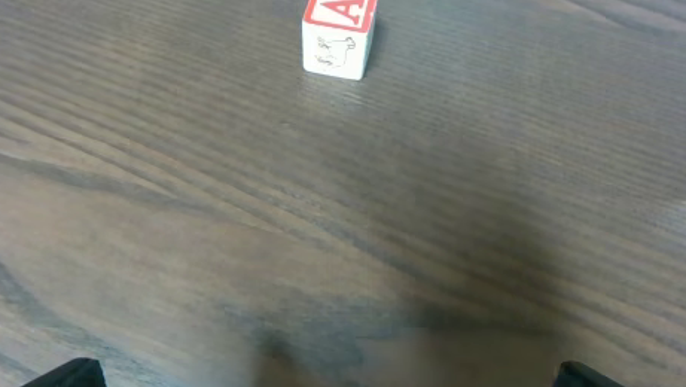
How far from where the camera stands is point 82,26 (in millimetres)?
252

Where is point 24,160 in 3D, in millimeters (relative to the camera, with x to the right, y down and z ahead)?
(-143, -15, 211)

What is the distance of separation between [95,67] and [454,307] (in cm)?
20.5

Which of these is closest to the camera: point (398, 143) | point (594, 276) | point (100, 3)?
point (594, 276)

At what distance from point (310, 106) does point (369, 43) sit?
0.041m

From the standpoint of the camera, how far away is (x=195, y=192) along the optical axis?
0.682ft

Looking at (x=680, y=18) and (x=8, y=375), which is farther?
(x=680, y=18)

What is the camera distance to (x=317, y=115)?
0.231 metres

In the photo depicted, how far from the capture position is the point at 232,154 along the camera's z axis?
21.8 centimetres

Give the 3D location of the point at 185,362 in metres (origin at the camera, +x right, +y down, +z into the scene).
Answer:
(-0.058, 0.062, 0.173)

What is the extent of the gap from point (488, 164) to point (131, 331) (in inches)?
6.56

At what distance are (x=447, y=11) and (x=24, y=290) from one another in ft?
0.805

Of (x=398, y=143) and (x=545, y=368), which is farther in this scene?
(x=398, y=143)

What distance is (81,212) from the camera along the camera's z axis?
0.200 meters

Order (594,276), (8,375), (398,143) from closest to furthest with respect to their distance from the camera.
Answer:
(8,375), (594,276), (398,143)

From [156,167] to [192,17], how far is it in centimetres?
9.5

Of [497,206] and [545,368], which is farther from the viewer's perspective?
[497,206]

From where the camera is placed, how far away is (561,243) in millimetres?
206

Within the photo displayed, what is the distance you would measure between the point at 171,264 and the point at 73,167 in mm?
68

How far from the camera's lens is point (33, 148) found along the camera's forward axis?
0.214m

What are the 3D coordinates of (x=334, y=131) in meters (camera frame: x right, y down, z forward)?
(-0.004, -0.029, 0.227)

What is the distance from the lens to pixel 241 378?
17.2 centimetres

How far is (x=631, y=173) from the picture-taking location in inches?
8.86
